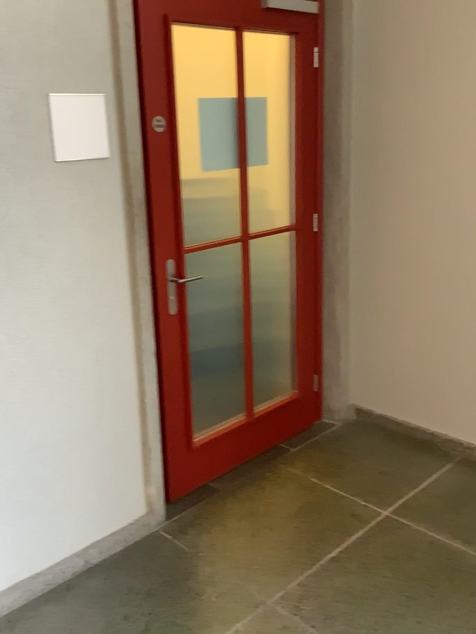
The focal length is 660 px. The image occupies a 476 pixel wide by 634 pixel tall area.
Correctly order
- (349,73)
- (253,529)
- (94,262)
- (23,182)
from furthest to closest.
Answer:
(349,73) → (253,529) → (94,262) → (23,182)

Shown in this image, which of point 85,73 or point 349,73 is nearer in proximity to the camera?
point 85,73

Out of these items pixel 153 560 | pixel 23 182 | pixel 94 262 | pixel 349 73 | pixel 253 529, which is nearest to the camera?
pixel 23 182

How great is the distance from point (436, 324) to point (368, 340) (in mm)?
420

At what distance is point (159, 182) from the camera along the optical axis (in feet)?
8.37

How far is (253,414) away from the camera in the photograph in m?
3.25

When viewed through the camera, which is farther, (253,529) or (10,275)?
(253,529)

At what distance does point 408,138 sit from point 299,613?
2094 millimetres

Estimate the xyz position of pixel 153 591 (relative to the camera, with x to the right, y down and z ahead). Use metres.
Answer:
(-0.30, 0.96, 2.36)

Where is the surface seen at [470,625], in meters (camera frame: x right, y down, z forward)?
(0.74, 0.99, 2.18)

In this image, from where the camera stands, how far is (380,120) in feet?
10.4

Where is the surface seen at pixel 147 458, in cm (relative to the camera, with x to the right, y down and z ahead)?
(-36, 56, 267)

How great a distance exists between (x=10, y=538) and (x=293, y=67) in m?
2.40

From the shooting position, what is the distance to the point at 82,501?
2496 mm

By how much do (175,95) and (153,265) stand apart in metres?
0.68

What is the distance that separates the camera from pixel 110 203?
2.34 meters

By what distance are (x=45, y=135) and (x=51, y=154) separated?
0.06 meters

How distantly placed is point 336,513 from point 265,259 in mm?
1213

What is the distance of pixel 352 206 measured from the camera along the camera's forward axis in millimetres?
3358

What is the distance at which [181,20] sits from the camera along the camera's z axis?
2493 mm

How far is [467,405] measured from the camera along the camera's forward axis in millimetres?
3174

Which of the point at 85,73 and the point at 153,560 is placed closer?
the point at 85,73

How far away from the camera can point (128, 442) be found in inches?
103
